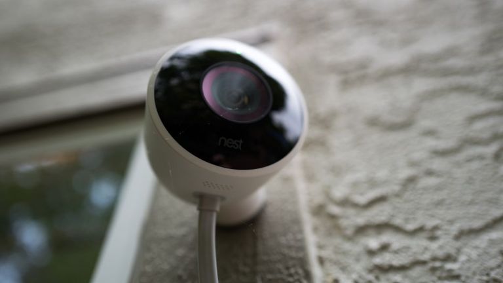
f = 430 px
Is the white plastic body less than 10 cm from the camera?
no

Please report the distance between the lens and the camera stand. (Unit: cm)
22.5

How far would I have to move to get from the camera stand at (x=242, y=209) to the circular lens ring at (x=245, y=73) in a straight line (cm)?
7.1

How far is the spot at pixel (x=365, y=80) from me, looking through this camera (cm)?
29.0

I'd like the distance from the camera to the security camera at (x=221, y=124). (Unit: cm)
18.2

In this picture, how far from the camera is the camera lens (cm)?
19.5

